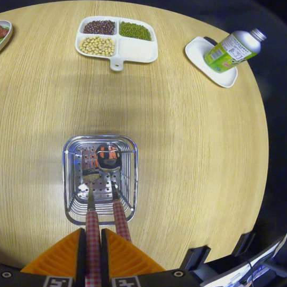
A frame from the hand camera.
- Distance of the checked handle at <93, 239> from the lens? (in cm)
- 10.9cm.
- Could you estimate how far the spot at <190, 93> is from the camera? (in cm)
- 31.6cm.
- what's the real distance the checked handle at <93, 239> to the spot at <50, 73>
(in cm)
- 29.5cm.
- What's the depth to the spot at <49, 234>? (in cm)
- 22.4cm.
